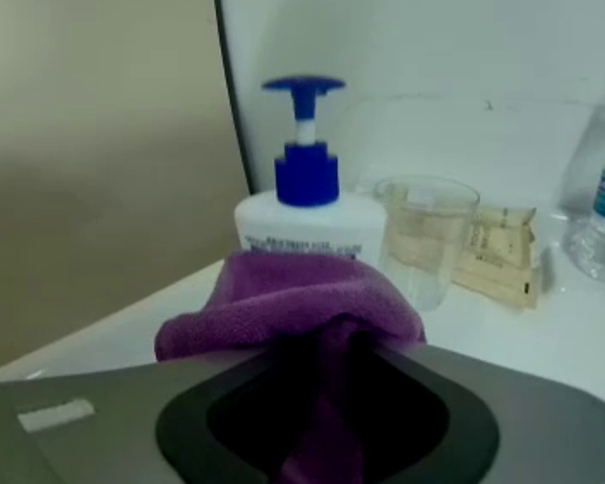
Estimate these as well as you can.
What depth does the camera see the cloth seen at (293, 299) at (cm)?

about 9.9 centimetres

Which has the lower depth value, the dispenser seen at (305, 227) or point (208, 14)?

the dispenser seen at (305, 227)

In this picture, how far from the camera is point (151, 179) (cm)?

about 47.4 centimetres

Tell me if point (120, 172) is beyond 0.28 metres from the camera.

yes

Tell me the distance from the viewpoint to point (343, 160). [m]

about 0.424 metres

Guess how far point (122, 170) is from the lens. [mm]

about 438 millimetres

